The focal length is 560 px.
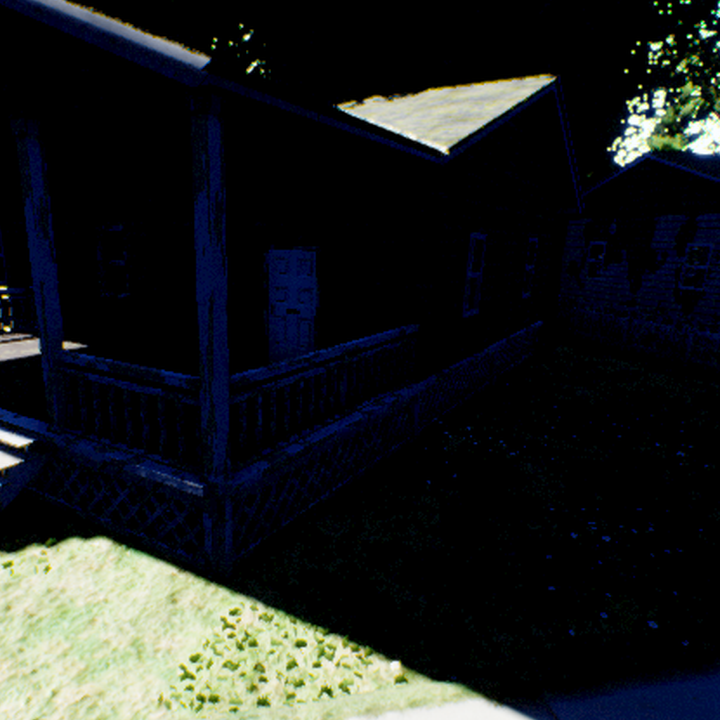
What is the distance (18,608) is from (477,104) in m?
10.5

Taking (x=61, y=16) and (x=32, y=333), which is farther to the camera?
(x=32, y=333)

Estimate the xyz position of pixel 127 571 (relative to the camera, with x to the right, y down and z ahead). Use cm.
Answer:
(-244, 221, 541)

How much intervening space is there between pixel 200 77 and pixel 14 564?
5040 millimetres

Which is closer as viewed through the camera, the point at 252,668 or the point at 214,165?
the point at 252,668

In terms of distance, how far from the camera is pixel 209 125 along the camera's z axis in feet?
14.9

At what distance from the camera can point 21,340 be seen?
12.1 m

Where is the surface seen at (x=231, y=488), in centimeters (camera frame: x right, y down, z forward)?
(-127, 126, 520)

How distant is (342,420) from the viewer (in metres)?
7.33

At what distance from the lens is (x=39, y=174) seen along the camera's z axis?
5.76 metres

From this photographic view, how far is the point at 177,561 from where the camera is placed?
18.6 feet

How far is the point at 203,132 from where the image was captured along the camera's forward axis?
179 inches

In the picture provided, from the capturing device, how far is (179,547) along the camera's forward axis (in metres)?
5.69

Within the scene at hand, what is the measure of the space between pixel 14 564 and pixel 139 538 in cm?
128

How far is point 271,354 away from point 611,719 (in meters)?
8.23

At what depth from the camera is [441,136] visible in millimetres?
8393

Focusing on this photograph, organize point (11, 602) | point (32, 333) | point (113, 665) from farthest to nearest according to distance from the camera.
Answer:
point (32, 333) → point (11, 602) → point (113, 665)

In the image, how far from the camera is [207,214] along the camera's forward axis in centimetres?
468

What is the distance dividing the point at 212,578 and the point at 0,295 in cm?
1349

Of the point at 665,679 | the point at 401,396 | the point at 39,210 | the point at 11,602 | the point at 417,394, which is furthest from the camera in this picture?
the point at 417,394

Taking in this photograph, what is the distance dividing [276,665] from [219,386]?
245cm

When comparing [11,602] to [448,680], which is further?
[11,602]

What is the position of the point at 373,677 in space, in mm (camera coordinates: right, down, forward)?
(95, 2564, 4303)
